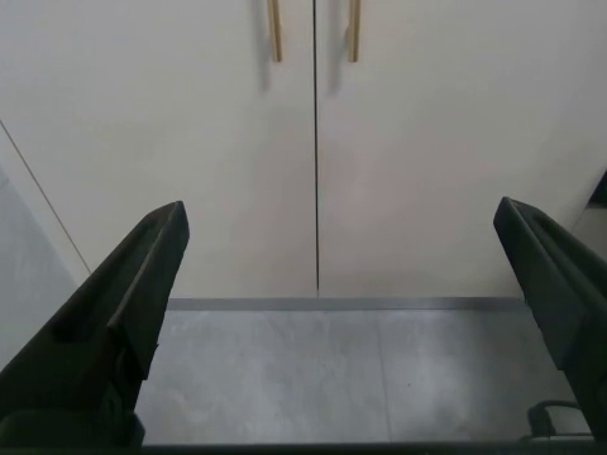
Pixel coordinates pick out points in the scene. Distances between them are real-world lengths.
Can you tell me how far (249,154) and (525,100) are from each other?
0.368m

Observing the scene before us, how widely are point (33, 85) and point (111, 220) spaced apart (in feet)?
0.747

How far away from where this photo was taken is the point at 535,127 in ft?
1.773

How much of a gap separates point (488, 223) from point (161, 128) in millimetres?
517

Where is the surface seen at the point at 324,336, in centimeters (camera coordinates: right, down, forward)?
(4.6, 23.5, 88.3)

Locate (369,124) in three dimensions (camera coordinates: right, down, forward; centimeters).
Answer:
(8.8, -13.6, 54.5)

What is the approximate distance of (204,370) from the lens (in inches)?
32.83

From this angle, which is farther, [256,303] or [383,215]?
[256,303]

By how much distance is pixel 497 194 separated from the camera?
0.619 m

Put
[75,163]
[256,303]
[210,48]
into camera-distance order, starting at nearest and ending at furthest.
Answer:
[210,48] < [75,163] < [256,303]

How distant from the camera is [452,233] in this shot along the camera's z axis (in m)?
0.681

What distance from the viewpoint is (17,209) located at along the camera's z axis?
0.627 m

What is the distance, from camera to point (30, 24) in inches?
18.16

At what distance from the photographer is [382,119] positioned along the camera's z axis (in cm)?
53.8

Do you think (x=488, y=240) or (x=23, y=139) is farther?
(x=488, y=240)

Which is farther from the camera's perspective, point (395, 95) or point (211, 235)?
point (211, 235)

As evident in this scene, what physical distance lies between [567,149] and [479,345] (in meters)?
0.457

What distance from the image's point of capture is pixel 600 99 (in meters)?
0.510

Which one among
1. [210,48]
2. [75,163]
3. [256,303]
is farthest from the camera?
[256,303]

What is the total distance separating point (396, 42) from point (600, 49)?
0.787 ft

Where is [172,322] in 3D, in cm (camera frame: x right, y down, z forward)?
(-28.7, 21.0, 91.2)

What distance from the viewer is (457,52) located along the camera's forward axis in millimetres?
475

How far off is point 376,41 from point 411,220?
29.6 centimetres
